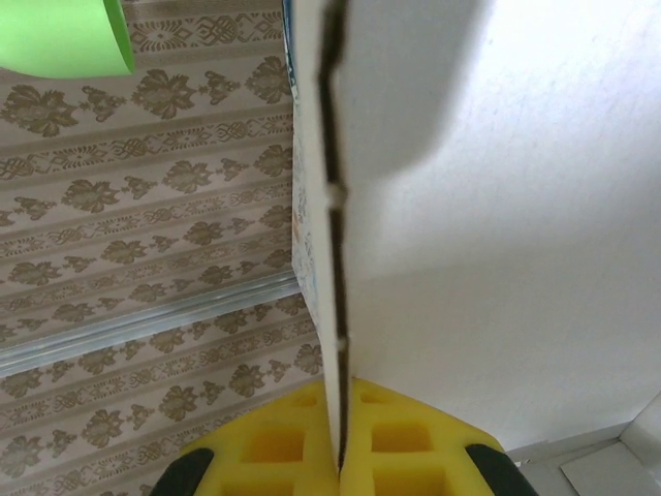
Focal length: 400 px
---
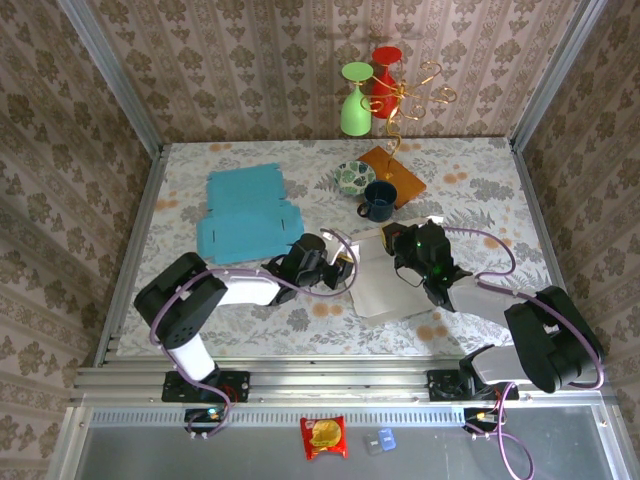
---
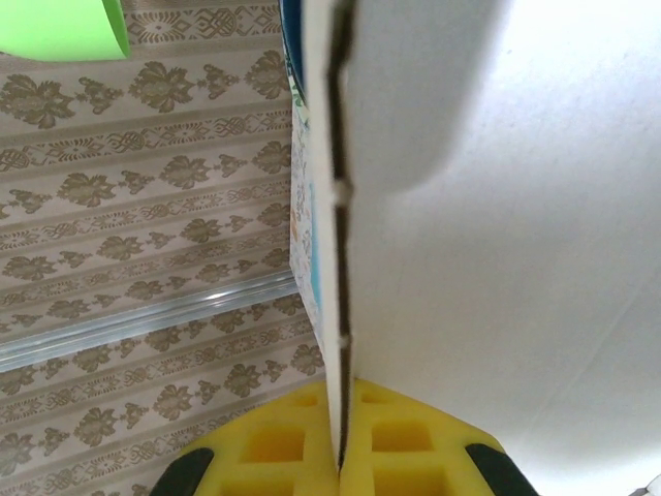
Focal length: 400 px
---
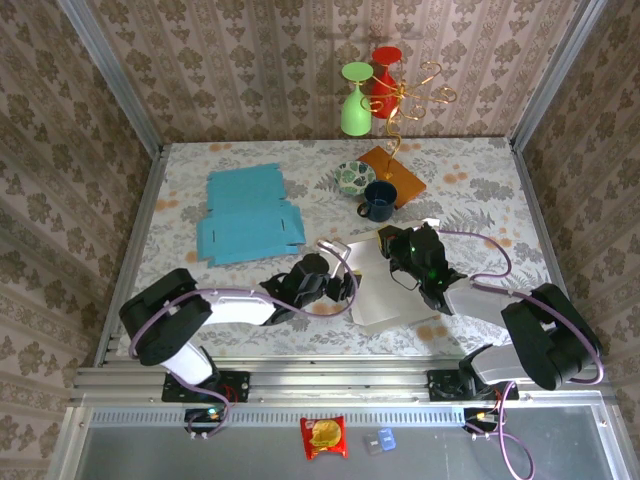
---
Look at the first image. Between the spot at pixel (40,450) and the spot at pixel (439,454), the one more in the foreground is the spot at pixel (439,454).
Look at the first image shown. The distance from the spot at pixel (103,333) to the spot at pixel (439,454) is 0.907 m.
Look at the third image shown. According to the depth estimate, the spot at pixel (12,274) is 0.635 m from the camera.
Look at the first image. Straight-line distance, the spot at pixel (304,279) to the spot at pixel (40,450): 0.558 m.
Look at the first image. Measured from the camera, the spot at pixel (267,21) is 0.456 m away.
